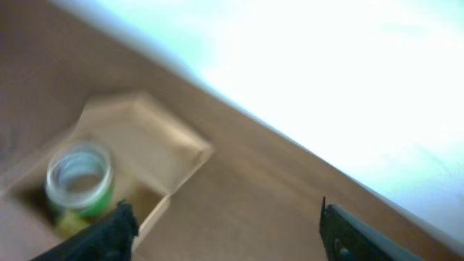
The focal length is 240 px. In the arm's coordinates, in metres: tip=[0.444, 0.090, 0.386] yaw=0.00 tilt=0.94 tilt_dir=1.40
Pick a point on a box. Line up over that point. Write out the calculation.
Box: pixel (160, 151)
Where the gripper would land: (181, 247)
Error right in the image: about -0.065 m
Error up in the image: about 0.188 m
Image right, in the arm's axes = (cos(yaw), sin(yaw)) = (cos(0.00), sin(0.00)) = (1.000, 0.000)
Image up, in the arm's axes = (-sin(yaw), cos(yaw)) = (0.000, 1.000)
Move = error right * image right + error up * image up = -0.065 * (1.000, 0.000) + 0.188 * (0.000, 1.000) = (-0.065, 0.188) m
New position = tip + move = (0.444, 0.090) + (-0.065, 0.188) = (0.379, 0.278) m
Distance to move = sqrt((-0.065)^2 + 0.188^2) = 0.199 m
Lined up before the move (within 0.02 m)? 0.199 >= 0.02, so no
